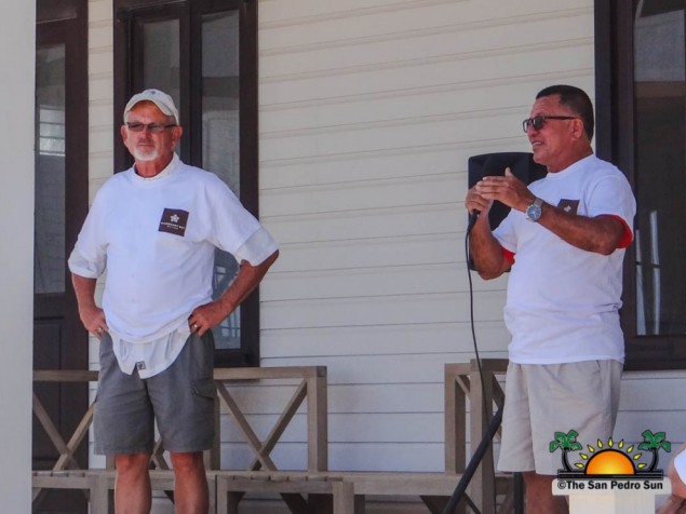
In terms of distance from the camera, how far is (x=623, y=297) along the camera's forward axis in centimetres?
916

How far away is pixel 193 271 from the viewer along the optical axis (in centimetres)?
780

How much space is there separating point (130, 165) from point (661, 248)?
317cm

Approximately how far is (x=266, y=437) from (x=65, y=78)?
7.74 ft

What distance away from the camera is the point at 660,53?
9.25 metres

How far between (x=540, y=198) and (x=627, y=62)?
2747 millimetres

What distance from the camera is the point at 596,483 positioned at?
313cm

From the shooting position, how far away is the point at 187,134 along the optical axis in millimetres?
11151

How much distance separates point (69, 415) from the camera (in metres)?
11.3

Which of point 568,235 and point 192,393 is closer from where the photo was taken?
point 568,235

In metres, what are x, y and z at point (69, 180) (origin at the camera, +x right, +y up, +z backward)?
(-1.35, 0.38, -11.54)

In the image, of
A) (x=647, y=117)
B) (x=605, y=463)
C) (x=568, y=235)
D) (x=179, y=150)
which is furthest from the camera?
(x=179, y=150)

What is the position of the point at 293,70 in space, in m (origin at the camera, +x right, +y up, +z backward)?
(-0.23, 0.85, -10.67)

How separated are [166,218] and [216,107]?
340 cm

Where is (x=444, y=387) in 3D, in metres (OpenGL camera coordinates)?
(0.42, -0.53, -9.61)

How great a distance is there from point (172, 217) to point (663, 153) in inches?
92.5

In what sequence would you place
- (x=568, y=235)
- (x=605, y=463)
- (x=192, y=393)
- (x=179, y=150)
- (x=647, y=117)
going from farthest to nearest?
(x=179, y=150) → (x=647, y=117) → (x=192, y=393) → (x=568, y=235) → (x=605, y=463)

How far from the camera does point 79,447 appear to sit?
11.3 metres

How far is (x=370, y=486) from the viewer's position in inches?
355

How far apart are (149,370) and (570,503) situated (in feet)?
14.4

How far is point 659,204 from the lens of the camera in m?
9.17

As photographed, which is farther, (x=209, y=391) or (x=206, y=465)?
(x=206, y=465)

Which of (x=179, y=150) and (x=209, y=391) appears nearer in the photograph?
(x=209, y=391)
